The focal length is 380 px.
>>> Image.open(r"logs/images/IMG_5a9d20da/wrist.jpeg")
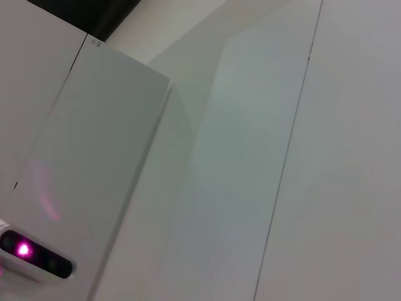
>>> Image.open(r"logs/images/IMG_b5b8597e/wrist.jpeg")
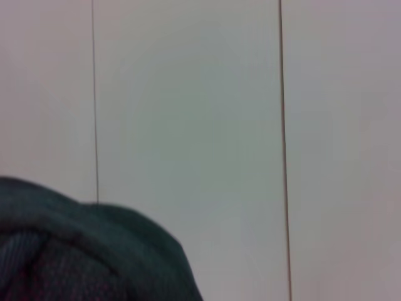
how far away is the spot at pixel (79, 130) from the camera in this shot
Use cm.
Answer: 70.2 centimeters
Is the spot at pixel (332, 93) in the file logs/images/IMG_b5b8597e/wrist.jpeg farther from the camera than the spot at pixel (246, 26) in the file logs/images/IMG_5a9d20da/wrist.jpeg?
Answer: no
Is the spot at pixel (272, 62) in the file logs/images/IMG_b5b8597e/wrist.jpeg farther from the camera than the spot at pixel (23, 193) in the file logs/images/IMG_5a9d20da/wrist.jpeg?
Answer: no
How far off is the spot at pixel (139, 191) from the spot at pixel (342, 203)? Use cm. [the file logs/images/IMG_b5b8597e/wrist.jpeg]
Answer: 31.7 centimeters
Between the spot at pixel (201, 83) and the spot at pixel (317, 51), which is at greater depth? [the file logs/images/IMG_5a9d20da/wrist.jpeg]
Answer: the spot at pixel (201, 83)
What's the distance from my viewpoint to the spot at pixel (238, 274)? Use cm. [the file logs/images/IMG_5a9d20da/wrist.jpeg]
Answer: 69.3 centimeters
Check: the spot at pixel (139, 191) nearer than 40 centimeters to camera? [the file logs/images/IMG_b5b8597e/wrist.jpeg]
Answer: no
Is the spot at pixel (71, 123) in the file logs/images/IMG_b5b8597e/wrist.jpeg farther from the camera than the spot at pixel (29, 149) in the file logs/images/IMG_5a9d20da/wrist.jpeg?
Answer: no
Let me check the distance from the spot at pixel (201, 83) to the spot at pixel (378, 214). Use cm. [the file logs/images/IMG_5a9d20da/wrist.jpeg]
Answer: 71.4 centimeters
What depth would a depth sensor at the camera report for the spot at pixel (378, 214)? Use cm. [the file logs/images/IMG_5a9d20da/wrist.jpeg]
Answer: 51.9 centimeters
